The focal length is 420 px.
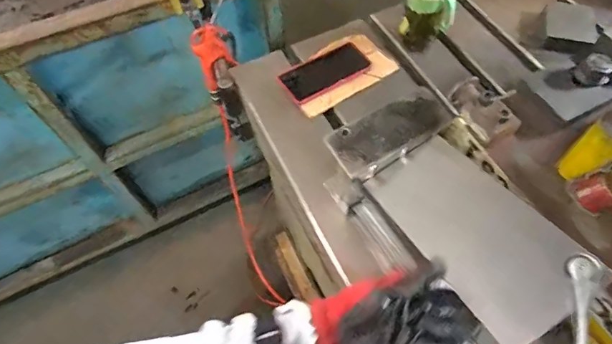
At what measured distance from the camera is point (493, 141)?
0.51 meters

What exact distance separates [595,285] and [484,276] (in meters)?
0.12

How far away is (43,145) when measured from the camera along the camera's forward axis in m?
1.08

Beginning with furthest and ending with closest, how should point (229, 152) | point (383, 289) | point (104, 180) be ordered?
point (229, 152) > point (104, 180) > point (383, 289)

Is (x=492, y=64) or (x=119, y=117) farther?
(x=119, y=117)

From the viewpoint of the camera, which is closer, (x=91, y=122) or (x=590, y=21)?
(x=590, y=21)

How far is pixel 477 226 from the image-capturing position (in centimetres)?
48.5

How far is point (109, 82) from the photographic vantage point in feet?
3.38

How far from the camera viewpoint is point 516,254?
0.46 m

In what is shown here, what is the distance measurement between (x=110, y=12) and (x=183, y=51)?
0.22 meters

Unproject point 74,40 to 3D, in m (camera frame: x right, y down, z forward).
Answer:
(-0.483, -0.274, 0.880)

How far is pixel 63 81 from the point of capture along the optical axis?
0.96 meters

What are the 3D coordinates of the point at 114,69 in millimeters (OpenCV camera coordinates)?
(-457, -244, 1007)

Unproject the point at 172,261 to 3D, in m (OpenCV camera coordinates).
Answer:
(-0.557, 0.374, 1.773)

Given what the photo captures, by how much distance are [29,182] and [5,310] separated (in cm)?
82.4

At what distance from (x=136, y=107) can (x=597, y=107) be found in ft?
3.38

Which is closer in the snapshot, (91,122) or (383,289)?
(383,289)

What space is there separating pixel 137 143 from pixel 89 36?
0.39 m

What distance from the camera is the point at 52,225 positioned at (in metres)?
1.35

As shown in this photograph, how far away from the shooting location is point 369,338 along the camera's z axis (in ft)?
1.29

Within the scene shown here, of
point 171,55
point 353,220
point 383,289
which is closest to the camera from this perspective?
point 383,289

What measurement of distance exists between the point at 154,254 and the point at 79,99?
35.47 inches

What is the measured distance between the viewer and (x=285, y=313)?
393 millimetres
